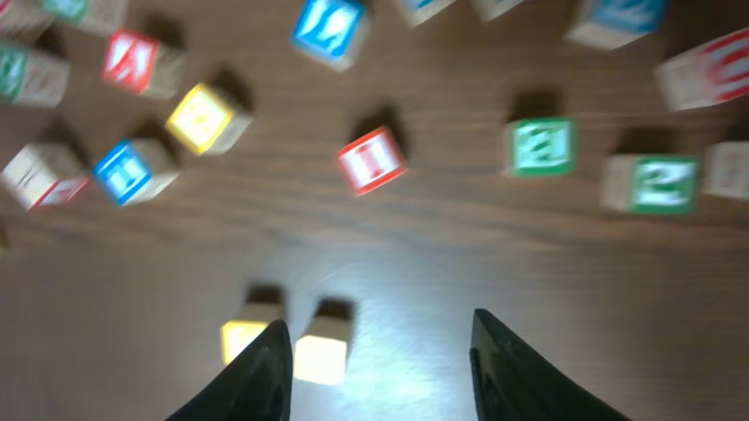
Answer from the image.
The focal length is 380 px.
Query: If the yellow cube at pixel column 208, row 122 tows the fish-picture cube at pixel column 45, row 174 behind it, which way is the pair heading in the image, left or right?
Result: right
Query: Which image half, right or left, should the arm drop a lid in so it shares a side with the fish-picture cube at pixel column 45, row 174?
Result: left
